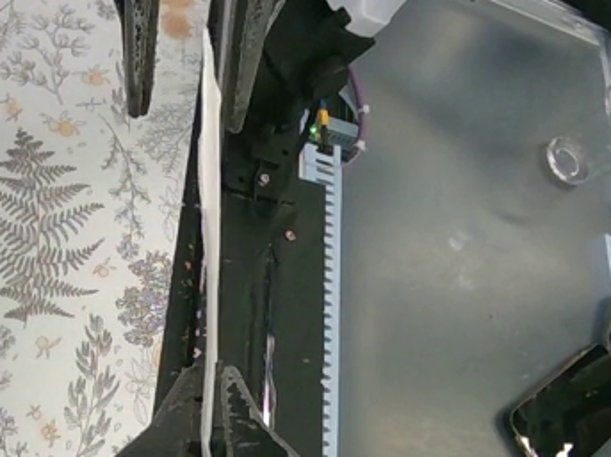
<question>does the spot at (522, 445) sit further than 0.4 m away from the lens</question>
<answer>Yes.</answer>
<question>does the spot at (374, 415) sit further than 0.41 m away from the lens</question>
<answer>Yes.</answer>
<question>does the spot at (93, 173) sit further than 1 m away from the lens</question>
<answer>No.</answer>
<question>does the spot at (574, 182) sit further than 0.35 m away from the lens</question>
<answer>Yes.</answer>
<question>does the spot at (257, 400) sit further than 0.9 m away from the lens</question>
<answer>No.</answer>
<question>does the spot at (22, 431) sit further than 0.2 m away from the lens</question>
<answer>Yes.</answer>
